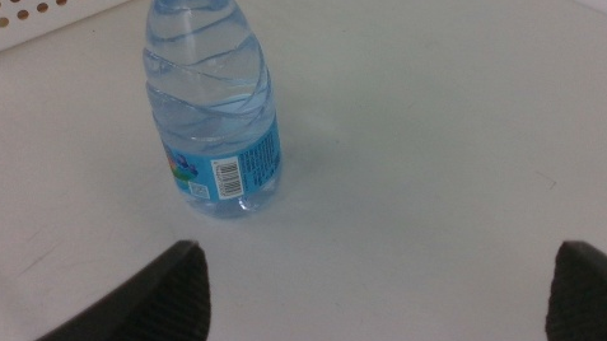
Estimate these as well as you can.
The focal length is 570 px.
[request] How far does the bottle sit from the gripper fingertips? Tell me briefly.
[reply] Distance is 19 centimetres.
